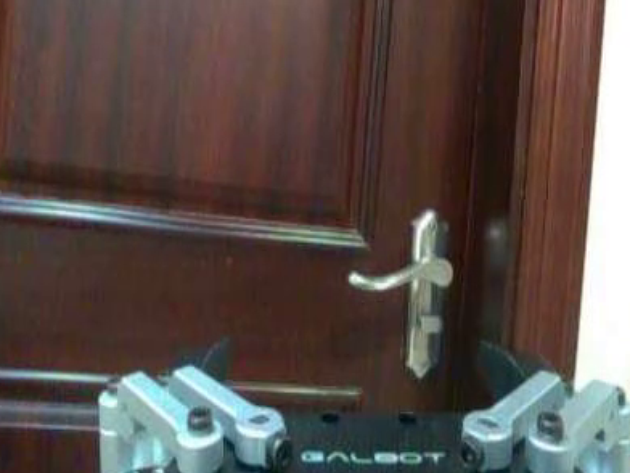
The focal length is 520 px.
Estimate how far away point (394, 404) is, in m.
0.587
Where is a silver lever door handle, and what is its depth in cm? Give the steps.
Location: (436, 269)
Opposite edges: (349, 278), (451, 270)
Size in pixels = √((451 − 349)² + (278 − 270)²) = 102 px
True size ≈ 11.1 cm
Distance = focal length × true size / size in pixels = 520 × 11.1 / 102 = 56.6 cm
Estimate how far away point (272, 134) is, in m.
0.575
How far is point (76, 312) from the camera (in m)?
0.535
